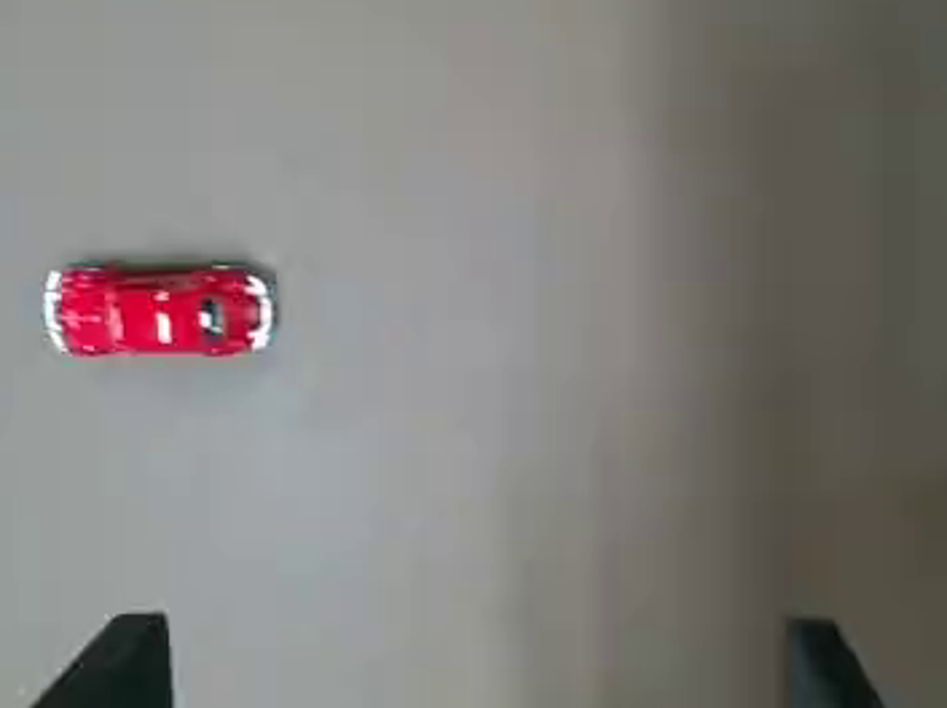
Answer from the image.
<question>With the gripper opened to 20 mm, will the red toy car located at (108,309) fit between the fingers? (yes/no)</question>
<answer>No.</answer>
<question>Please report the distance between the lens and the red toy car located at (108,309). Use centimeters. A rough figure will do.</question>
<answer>It's 54 cm away.</answer>
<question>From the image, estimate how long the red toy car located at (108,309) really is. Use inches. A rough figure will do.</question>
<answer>Probably 5 in.</answer>
